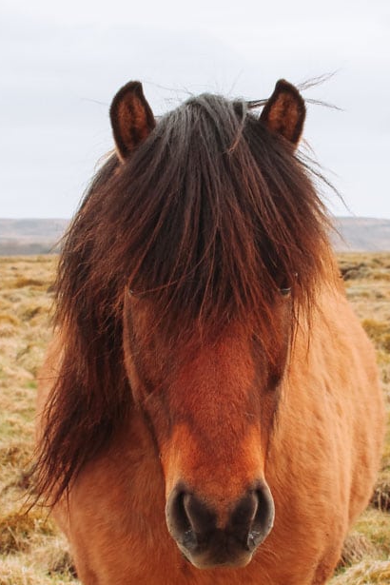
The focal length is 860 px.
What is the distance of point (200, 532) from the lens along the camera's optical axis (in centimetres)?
198

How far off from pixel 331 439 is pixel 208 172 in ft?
4.01

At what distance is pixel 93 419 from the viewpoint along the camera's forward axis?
279 centimetres

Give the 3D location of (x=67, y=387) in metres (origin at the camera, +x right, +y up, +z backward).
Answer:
(-0.43, -0.32, -2.88)

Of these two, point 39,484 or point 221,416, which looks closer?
point 221,416

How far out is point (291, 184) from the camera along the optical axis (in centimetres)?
249

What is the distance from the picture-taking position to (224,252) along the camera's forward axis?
7.30ft

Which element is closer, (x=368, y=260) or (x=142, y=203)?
(x=142, y=203)

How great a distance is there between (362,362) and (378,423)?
1.38 ft

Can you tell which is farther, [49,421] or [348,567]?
[348,567]

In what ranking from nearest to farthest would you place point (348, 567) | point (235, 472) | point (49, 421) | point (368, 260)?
point (235, 472), point (49, 421), point (348, 567), point (368, 260)

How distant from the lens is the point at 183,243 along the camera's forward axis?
224 centimetres

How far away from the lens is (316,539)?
2.75 metres

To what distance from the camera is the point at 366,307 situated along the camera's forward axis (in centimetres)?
1941

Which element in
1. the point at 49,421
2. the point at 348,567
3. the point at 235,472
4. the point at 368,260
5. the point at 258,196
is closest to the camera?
the point at 235,472

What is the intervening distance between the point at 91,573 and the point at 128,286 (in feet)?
3.62

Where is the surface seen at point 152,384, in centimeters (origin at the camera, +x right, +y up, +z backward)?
(-12, -25, -234)

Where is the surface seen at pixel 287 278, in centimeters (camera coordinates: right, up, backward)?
(26, 4, -239)

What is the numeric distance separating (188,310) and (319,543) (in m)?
1.05

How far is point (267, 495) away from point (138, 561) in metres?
0.74

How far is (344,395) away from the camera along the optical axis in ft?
12.7

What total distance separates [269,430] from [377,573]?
3279 mm

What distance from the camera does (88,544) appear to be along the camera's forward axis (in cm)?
280
